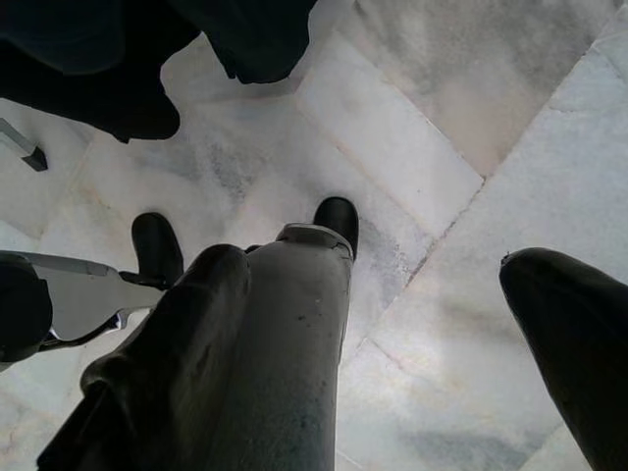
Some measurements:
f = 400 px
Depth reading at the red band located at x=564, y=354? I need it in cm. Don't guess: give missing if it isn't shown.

missing

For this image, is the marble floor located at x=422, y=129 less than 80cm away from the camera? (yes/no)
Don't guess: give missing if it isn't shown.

yes

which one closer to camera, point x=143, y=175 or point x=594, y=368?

point x=594, y=368

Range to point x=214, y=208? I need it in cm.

around 62.0cm

